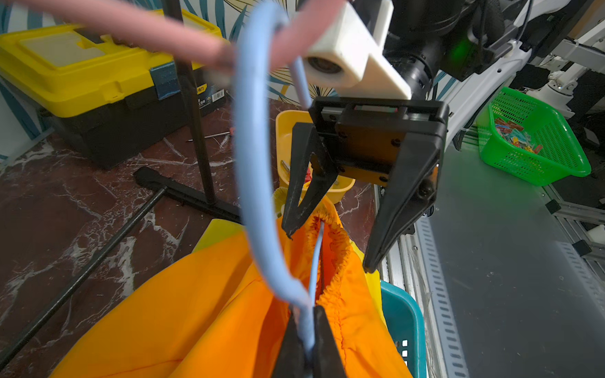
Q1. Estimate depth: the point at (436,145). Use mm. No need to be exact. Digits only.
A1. 129

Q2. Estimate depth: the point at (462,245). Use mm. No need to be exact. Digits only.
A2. 502

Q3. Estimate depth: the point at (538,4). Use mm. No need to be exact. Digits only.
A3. 270

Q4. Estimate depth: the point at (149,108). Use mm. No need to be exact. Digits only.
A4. 453

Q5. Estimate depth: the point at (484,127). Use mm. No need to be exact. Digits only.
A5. 737

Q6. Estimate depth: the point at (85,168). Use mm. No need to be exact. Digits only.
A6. 452

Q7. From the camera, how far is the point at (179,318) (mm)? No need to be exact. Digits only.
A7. 205

